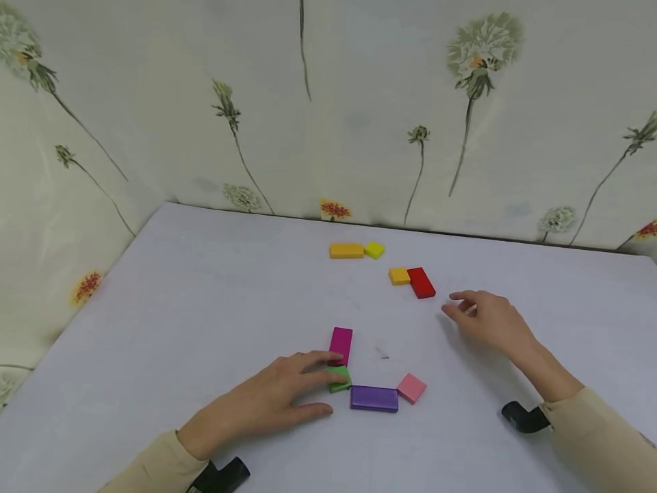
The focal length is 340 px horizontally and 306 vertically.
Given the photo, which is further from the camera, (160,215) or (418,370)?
(160,215)

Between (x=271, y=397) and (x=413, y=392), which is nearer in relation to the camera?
(x=271, y=397)

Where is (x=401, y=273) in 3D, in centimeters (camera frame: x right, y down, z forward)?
(12.8, 5.2, 58.7)

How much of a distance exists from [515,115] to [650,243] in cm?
47.3

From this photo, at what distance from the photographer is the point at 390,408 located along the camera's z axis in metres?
0.433

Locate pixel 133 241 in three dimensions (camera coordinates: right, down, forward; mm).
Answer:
(-356, -10, 631)

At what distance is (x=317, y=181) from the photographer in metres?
0.604

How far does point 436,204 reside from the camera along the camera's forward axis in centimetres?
60.9

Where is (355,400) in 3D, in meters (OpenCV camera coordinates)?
(0.036, 0.224, 0.444)

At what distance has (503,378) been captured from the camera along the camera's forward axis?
459 mm

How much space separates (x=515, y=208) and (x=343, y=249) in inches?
12.36

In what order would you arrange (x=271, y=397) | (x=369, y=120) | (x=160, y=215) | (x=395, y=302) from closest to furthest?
(x=271, y=397) < (x=369, y=120) < (x=395, y=302) < (x=160, y=215)

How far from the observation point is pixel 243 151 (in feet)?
1.847

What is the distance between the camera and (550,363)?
1.246 ft

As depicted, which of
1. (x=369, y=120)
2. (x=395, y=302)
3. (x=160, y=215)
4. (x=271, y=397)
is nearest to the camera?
(x=271, y=397)

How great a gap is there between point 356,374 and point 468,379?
0.502 ft

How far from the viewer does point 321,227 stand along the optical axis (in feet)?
2.223

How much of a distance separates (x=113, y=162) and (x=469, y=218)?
2.040 ft

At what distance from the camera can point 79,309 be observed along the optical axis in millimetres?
516

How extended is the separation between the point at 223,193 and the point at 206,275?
19.0cm

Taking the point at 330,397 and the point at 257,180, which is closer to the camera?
the point at 330,397

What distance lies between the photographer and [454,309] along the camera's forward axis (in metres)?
0.505

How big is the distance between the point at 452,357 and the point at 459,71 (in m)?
0.432
